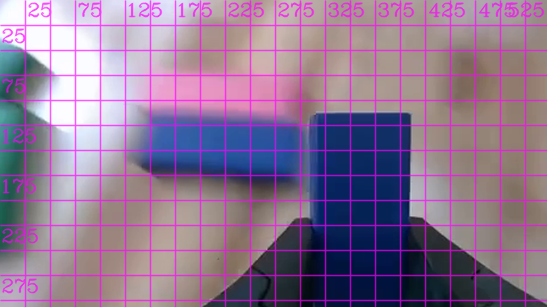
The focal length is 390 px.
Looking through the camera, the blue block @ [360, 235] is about 0.09 m away.
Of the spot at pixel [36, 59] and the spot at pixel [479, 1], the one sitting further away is the spot at pixel [36, 59].
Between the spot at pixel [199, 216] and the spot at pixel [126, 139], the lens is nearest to the spot at pixel [199, 216].
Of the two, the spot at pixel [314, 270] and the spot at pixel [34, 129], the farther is the spot at pixel [34, 129].
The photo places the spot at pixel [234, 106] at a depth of 0.18 m.
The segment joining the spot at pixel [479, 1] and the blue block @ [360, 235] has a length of 0.16 m.
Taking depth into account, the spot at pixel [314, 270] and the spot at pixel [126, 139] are 0.14 m apart.
